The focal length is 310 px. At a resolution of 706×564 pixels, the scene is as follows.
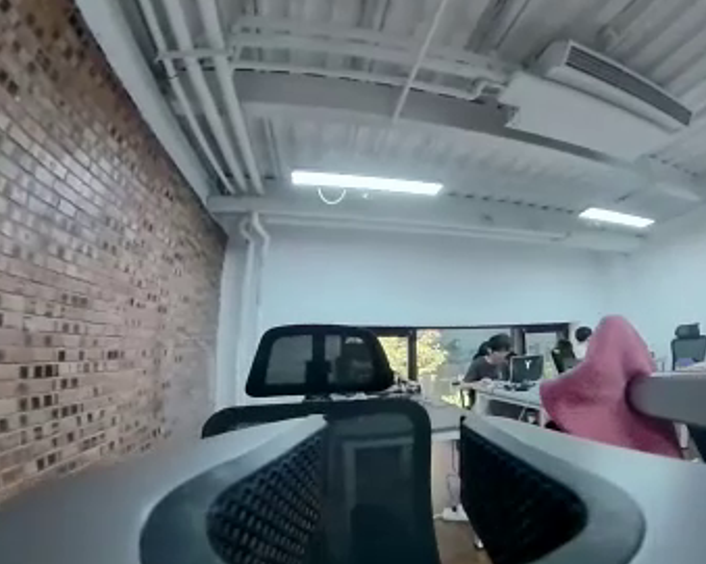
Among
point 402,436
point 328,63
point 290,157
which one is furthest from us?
point 290,157

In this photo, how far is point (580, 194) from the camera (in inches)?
125.35

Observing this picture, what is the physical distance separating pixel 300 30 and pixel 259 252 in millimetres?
2265

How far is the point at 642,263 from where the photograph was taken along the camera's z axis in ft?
11.273

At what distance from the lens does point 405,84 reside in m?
1.542

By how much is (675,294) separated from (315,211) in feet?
15.086

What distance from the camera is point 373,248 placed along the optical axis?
363.7 centimetres

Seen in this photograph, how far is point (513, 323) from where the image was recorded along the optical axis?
12.324ft

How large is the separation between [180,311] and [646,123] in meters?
3.786

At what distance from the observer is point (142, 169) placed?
1631mm

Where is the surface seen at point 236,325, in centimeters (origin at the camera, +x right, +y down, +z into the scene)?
(-124.8, 46.9, 330.0)

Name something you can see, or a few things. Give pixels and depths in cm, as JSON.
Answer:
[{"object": "pink cloth", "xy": [615, 388], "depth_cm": 14.5}]

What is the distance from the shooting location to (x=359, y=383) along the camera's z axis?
75.7 cm

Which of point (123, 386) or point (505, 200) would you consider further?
point (505, 200)

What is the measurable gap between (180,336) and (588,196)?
461.6 centimetres

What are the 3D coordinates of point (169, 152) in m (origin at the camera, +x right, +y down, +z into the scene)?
(-1.247, -0.848, 1.899)

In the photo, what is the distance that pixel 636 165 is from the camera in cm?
222.8

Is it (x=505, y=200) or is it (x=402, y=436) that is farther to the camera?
(x=505, y=200)
